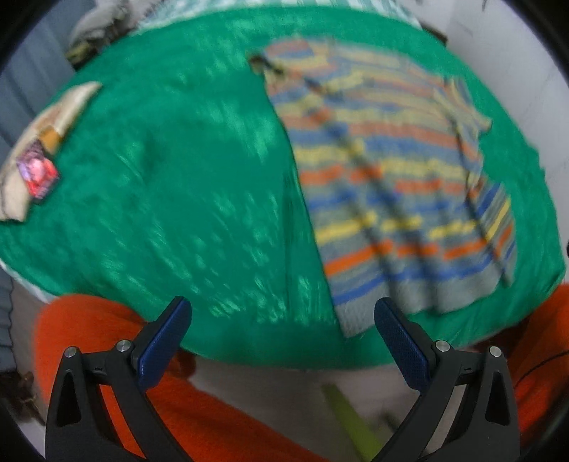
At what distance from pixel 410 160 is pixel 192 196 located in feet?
0.761

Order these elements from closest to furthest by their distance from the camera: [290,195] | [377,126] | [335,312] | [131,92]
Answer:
[335,312]
[290,195]
[377,126]
[131,92]

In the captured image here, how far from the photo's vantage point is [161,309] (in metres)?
0.166

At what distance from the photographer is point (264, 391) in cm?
48.7

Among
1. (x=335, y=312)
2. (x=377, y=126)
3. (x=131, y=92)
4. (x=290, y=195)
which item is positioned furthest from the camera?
(x=131, y=92)

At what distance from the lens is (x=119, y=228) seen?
7.19 inches

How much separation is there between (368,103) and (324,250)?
22.0 cm

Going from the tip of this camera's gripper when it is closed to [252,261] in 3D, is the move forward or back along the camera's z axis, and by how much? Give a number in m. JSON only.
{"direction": "forward", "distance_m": 0.045}

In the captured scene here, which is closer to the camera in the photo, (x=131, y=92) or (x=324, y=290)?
(x=324, y=290)

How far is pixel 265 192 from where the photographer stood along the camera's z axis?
0.633 feet

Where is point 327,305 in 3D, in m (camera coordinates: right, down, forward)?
(0.037, 0.055, 0.167)

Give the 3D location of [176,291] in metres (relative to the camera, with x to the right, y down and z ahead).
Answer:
(-0.090, 0.048, 0.169)

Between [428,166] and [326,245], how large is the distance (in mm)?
161

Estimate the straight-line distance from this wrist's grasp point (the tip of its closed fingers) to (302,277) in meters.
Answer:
0.044

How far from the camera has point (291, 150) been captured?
0.685ft

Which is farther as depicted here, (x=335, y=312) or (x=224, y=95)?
(x=224, y=95)

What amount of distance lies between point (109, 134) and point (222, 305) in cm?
32.1

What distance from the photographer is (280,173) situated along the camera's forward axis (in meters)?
0.199

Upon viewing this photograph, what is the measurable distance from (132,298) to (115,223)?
83 millimetres

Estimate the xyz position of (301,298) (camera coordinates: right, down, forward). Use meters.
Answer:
(0.016, 0.049, 0.168)

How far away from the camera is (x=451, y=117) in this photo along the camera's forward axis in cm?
24.2

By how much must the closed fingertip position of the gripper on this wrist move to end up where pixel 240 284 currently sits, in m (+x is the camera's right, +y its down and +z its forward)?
(-0.033, 0.004, 0.041)

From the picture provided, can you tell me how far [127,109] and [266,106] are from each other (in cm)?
25.1

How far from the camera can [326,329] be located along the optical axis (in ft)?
0.543

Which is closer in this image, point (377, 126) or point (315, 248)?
point (315, 248)

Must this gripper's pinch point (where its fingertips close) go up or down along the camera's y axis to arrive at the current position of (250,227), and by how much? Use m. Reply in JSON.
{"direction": "up", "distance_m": 0.042}

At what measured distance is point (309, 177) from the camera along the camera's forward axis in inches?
7.63
